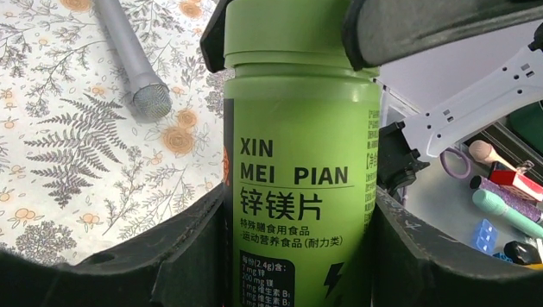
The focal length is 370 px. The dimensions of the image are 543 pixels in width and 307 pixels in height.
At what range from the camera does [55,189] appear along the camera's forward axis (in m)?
0.431

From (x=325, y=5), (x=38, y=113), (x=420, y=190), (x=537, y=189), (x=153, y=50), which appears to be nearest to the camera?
(x=325, y=5)

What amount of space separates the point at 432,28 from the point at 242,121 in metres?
0.055

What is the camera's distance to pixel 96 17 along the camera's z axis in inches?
22.58

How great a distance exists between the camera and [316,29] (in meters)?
0.094

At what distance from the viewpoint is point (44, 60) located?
0.501 meters

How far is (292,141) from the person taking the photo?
0.098 meters

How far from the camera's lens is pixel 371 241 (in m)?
0.113

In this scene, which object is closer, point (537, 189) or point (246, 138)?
point (246, 138)

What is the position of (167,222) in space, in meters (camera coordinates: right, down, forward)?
(-0.028, 0.019, 0.105)

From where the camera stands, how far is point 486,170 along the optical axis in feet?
2.844

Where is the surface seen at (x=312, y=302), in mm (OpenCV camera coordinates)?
(11, 40, 101)

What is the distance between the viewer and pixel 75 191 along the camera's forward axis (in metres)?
0.439

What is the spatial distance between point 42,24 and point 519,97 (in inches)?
24.65

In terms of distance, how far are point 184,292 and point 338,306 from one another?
4.3 centimetres

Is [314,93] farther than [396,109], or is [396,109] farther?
[396,109]

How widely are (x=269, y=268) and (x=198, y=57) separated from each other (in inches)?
22.51

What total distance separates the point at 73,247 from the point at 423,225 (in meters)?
0.408

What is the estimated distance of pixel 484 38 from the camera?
0.697m

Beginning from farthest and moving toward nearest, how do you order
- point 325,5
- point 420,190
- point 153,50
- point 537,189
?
point 537,189 → point 420,190 → point 153,50 → point 325,5

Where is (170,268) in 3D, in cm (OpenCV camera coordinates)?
(-2.0, 2.3, 7.7)

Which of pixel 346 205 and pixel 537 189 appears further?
pixel 537 189

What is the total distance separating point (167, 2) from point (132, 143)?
300mm
